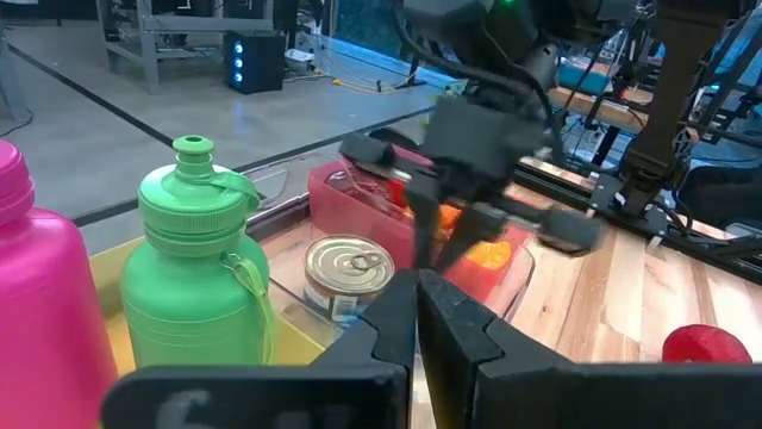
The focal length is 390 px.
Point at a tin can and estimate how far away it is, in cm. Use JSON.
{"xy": [348, 262], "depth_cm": 37.3}
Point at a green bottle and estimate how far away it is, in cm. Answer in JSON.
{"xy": [197, 273], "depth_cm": 18.5}
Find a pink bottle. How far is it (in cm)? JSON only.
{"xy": [56, 359], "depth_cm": 20.6}
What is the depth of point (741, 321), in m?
0.494
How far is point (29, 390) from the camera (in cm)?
20.2
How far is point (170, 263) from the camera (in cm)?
18.2
